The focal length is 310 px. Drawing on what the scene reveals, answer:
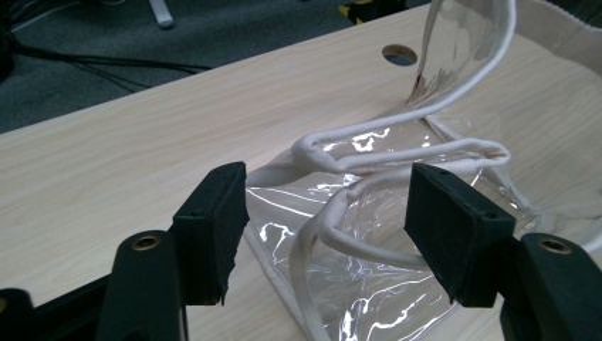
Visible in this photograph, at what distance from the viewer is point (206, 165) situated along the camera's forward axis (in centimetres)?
31.1

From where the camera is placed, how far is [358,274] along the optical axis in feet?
0.852

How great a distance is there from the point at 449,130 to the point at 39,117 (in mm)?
1389

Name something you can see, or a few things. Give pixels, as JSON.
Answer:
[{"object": "white rim folds", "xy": [374, 161]}]

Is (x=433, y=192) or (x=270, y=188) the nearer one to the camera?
(x=433, y=192)

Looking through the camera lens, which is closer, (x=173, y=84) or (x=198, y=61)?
(x=173, y=84)

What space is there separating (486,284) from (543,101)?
42.9cm

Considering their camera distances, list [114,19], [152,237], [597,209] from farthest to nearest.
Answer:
[114,19]
[597,209]
[152,237]

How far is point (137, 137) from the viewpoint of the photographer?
325mm

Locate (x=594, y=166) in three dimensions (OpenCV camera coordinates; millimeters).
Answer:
(321, -4, 336)

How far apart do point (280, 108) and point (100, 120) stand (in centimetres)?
19.8

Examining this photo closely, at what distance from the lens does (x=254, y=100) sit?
0.366m

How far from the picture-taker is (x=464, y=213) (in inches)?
2.93

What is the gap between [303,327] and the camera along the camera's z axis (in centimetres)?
23.6

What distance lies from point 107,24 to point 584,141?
180.3 cm

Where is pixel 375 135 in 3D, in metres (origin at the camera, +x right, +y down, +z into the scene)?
(0.083, -0.039, 0.343)

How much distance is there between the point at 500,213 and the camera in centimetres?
7.1

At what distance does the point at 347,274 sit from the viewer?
25.9cm
